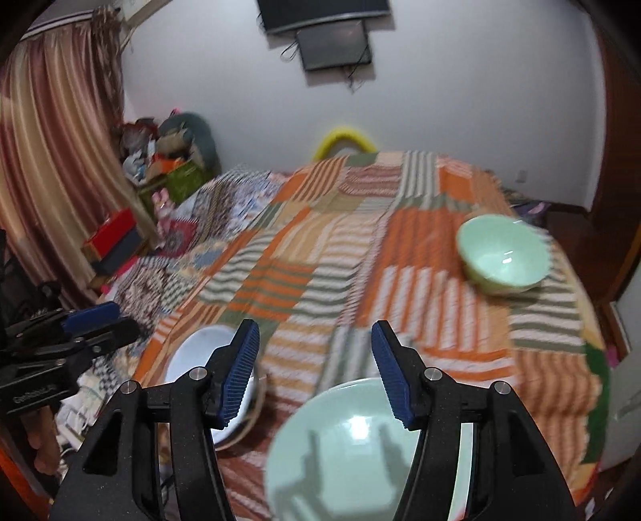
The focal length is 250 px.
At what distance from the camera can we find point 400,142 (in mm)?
1338

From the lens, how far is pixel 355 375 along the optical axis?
24.3 centimetres

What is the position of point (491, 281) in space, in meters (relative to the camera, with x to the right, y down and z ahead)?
(0.212, 0.018, 0.241)

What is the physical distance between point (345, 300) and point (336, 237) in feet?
0.498

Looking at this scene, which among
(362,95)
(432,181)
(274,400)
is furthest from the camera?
(362,95)

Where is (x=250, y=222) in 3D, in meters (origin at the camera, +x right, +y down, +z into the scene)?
(-0.188, -0.132, 0.722)

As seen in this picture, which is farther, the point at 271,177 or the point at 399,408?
the point at 271,177

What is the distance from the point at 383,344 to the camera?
0.325 ft

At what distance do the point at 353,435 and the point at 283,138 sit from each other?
5.390ft

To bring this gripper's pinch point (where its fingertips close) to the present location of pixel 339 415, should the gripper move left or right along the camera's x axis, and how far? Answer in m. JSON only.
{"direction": "right", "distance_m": 0.024}

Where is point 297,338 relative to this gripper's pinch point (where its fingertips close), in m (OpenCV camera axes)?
(-0.022, 0.054, 0.176)

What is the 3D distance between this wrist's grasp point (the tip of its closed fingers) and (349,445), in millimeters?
151

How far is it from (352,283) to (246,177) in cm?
81.4

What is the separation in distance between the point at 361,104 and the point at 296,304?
1.377m

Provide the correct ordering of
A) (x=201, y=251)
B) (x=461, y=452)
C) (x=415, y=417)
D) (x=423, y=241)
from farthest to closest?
(x=201, y=251), (x=423, y=241), (x=461, y=452), (x=415, y=417)

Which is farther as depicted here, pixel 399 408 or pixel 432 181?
pixel 432 181

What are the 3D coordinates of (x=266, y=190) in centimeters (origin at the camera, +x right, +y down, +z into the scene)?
(-17.7, -28.7, 89.7)

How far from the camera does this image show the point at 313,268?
40.3cm

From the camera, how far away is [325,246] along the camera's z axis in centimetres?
43.0

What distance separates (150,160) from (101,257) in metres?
0.938

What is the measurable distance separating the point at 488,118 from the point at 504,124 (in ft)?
0.427

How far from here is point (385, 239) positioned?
1.282 ft

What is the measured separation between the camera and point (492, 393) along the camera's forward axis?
60 mm

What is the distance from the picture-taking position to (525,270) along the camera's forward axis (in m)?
0.260

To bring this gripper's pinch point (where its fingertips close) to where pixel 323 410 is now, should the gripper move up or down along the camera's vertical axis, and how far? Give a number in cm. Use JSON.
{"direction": "down", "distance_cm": 10.4}

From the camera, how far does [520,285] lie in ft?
0.705

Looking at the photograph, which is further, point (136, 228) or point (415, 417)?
point (136, 228)
